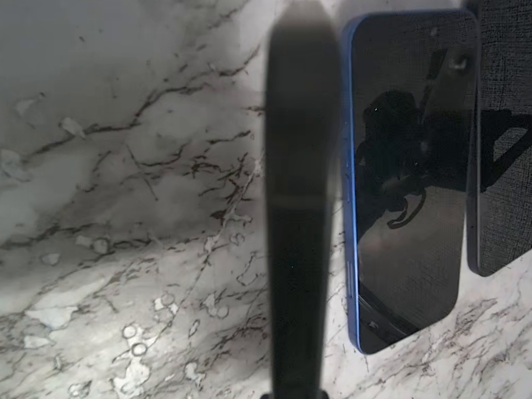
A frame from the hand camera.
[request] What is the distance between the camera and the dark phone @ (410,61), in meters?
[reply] Approximately 0.145 m
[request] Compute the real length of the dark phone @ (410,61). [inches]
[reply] Approximately 5.7 in
